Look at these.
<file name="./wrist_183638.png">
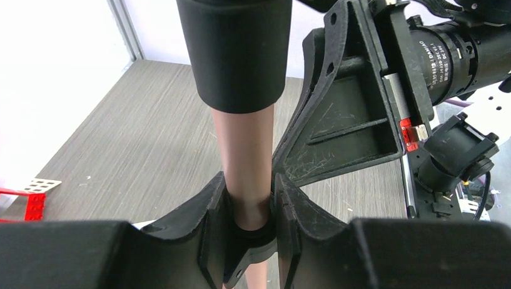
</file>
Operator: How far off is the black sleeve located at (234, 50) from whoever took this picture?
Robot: 6.9 cm
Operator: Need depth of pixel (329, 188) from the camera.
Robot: 49.8 cm
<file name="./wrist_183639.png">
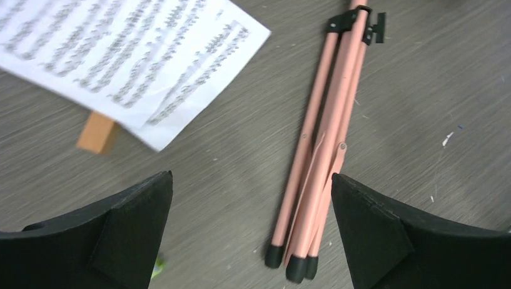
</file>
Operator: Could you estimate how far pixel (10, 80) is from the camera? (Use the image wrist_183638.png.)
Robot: 48.3 cm
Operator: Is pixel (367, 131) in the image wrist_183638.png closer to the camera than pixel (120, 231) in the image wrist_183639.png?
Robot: no
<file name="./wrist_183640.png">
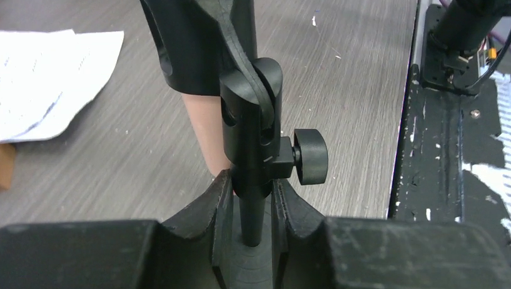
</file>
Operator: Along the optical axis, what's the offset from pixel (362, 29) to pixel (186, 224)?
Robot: -34.7 cm
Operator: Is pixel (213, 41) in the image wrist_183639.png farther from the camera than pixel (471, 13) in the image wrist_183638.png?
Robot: yes
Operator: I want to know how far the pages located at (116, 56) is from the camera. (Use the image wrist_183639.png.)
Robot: 31.3 cm
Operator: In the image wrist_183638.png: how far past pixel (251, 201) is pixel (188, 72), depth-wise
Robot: 61.6 cm
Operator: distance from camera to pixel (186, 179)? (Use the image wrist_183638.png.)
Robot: 51.8 cm
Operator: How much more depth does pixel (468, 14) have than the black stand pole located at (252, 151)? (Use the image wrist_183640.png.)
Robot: 22.2 cm
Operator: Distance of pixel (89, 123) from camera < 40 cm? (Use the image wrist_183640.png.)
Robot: yes
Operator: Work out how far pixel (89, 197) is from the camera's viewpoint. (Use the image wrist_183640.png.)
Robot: 26.3 cm
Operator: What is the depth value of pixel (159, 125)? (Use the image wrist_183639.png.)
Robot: 29.2 cm
